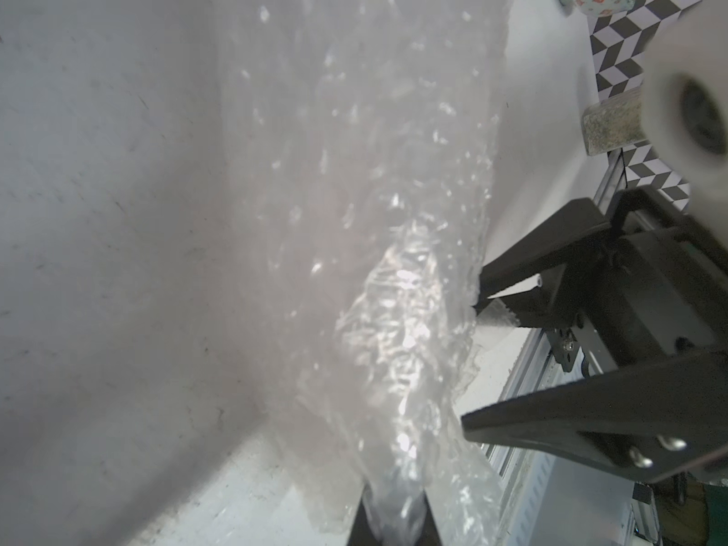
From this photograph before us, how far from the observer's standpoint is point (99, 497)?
89 millimetres

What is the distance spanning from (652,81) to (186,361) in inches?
6.06

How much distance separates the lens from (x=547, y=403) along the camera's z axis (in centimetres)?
10.5

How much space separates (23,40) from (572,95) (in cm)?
50.5

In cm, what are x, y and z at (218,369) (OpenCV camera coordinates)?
(-5.3, 3.3, 11.0)

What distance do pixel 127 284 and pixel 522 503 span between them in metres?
0.313

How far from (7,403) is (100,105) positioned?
7.8 cm

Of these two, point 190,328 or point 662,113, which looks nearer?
point 662,113

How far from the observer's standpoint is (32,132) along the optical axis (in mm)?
79

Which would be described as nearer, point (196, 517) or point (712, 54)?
point (712, 54)

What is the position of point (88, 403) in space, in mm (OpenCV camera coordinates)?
(-79, 35, 87)

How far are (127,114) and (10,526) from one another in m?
0.108

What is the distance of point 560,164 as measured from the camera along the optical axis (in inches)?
14.17

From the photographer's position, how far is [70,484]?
0.084m

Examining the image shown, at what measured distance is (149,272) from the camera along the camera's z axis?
96 mm

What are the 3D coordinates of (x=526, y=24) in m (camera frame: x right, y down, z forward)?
(0.157, -0.225, 0.302)

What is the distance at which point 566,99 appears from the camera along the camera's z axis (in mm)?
382

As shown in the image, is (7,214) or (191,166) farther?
(191,166)

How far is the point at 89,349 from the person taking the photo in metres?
0.087

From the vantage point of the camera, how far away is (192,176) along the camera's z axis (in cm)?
10.3

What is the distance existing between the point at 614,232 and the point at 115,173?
0.187 meters
